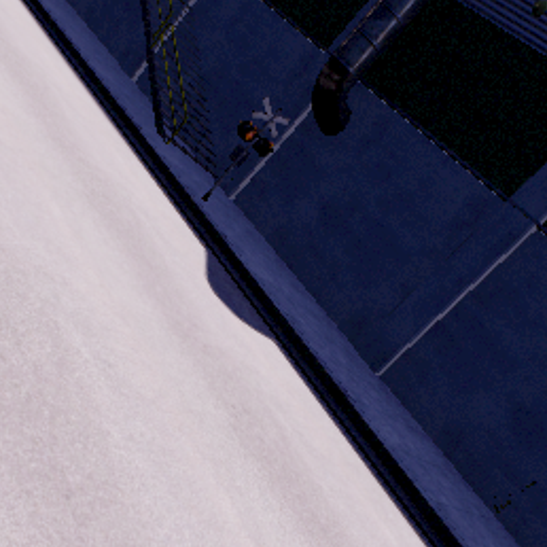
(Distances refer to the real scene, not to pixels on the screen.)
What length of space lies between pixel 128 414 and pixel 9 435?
1.65 meters

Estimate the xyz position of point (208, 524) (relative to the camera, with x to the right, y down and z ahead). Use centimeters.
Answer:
(-56, 217, 552)

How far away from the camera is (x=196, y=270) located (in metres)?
12.5

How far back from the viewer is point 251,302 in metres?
13.8

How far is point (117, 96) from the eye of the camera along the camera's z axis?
67.5 ft

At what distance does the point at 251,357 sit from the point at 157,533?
5890 millimetres

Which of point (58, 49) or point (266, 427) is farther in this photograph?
point (58, 49)

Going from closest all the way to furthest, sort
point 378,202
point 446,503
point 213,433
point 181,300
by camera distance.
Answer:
point 213,433 < point 181,300 < point 446,503 < point 378,202

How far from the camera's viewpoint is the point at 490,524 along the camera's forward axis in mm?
13132

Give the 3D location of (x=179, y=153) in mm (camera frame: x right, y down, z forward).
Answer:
(-2846, -3302, 21088)

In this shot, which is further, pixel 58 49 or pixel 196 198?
pixel 58 49

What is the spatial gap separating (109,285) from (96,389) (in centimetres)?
263

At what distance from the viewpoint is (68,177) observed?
36.1ft

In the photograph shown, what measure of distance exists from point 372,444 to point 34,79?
1018 cm

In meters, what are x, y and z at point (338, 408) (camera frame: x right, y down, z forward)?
(1.15, 2.48, 12.06)

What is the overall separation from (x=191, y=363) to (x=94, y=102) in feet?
39.0

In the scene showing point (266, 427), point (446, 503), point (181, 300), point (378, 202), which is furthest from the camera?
point (378, 202)

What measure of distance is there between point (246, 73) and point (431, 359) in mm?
12113

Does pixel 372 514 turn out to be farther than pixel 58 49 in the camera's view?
No

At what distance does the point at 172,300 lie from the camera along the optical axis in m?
9.97

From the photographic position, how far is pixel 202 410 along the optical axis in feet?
24.5

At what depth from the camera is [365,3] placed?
22.0m

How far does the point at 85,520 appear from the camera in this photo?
14.3 feet
